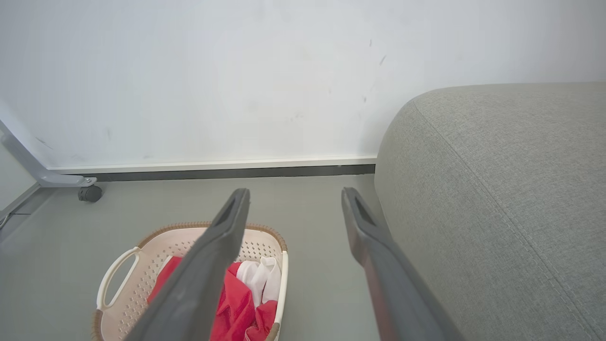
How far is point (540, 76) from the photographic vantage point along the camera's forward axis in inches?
20.55

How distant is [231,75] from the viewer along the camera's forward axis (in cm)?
56.5

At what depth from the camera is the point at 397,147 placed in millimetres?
431

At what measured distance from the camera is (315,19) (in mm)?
481

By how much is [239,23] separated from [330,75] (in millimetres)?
227

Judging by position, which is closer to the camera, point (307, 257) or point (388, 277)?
point (388, 277)

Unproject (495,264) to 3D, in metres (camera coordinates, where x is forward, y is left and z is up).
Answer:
(0.216, -0.185, -0.073)

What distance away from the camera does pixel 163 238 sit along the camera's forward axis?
46.7 cm

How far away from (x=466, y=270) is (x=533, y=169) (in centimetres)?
12.7

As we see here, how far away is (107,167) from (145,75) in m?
0.394

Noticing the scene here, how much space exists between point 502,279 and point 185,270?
0.266 meters

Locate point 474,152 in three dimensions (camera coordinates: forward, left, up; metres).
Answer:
(0.283, -0.213, 0.046)

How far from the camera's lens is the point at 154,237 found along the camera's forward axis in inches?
17.89

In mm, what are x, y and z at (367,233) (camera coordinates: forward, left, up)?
(83, -23, -16)

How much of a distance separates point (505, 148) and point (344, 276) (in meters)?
0.365

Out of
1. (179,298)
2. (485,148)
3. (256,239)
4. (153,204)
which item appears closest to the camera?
(179,298)

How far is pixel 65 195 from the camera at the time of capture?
798 mm

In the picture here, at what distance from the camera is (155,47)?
0.526 metres

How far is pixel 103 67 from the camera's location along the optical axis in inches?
22.02

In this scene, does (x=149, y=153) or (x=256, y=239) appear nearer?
(x=256, y=239)

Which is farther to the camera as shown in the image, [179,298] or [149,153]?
[149,153]

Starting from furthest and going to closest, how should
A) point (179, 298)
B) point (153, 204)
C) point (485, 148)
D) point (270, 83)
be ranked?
point (153, 204) > point (270, 83) > point (485, 148) > point (179, 298)

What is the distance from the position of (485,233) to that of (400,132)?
0.252m
